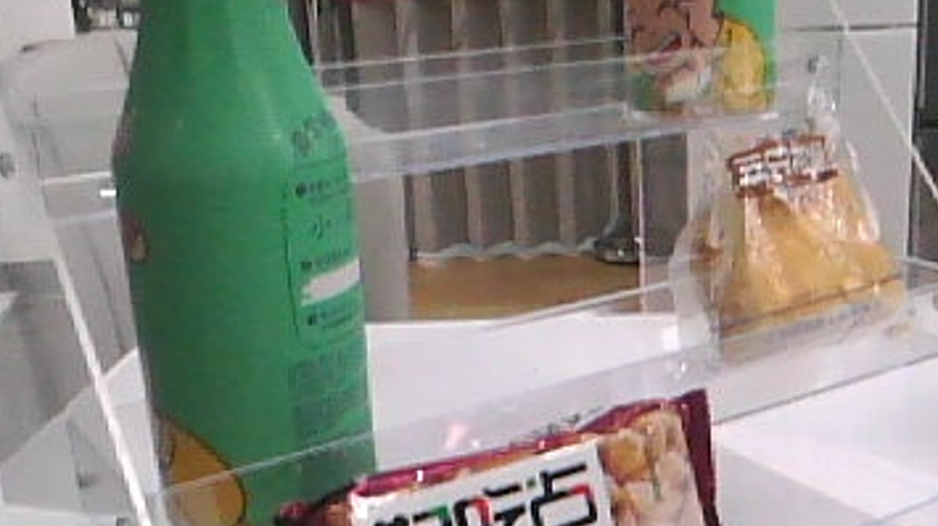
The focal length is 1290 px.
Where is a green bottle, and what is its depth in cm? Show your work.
Location: (228, 146)
Edge pixels: (118, 181), (345, 151)
Size in pixels = sqrt((345 - 118)^2 + (181 - 151)^2) = 229 px
Real size ≈ 6.2 cm
Distance = focal length * real size / size in pixels = 1290 * 6.2 / 229 = 34.9 cm
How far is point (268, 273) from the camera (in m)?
0.36
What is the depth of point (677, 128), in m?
0.53
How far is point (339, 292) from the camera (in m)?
0.38
